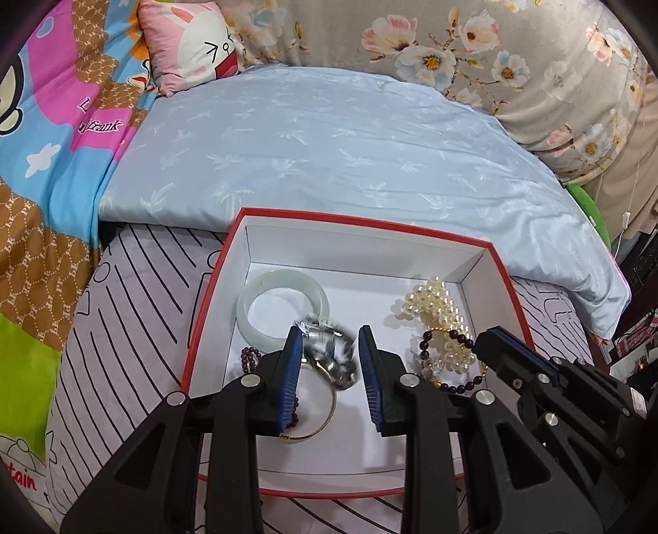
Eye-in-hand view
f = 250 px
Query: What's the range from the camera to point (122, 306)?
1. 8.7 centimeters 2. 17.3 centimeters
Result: 2
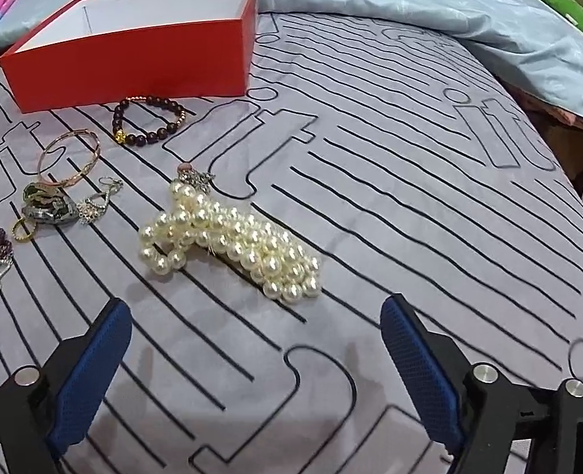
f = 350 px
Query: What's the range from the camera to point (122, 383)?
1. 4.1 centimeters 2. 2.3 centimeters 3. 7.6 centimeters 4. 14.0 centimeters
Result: 4
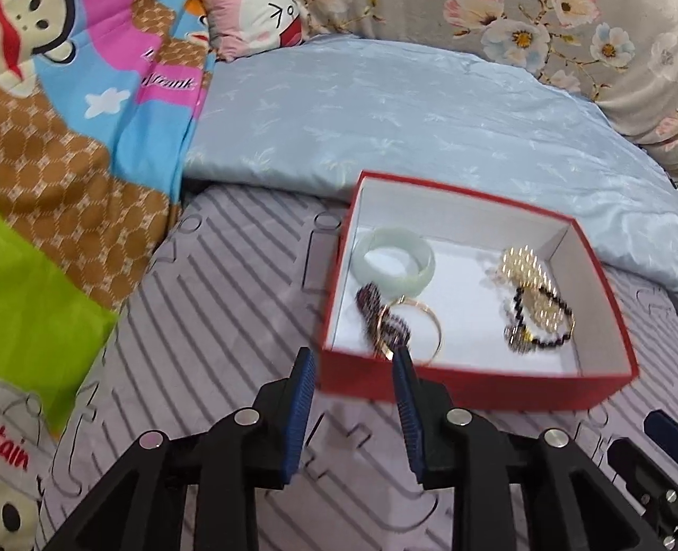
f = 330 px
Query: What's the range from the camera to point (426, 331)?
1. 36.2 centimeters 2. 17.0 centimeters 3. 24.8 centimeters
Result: 3
